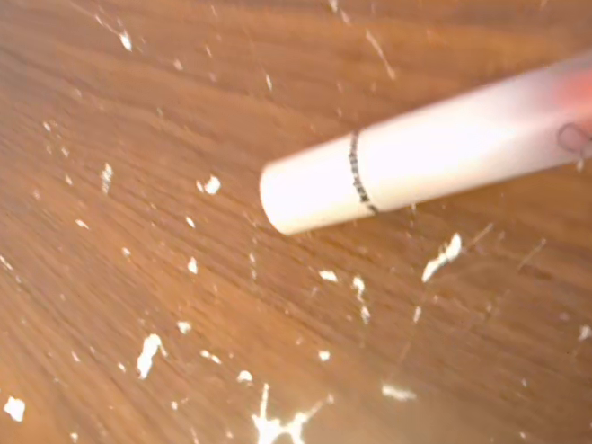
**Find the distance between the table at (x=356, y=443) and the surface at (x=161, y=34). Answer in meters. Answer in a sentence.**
My estimate is 0.159 m.

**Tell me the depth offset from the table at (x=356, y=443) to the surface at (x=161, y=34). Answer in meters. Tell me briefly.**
Estimated 0.086 m.

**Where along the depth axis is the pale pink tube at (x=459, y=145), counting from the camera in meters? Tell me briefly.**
About 0.131 m from the camera.

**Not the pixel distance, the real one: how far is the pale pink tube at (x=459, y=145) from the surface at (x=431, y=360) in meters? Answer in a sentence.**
My estimate is 0.047 m.

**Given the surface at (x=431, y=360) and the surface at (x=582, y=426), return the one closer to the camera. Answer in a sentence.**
The surface at (x=582, y=426) is in front.

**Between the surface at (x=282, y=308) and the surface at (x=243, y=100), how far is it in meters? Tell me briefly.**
Roughly 0.067 m in a straight line.

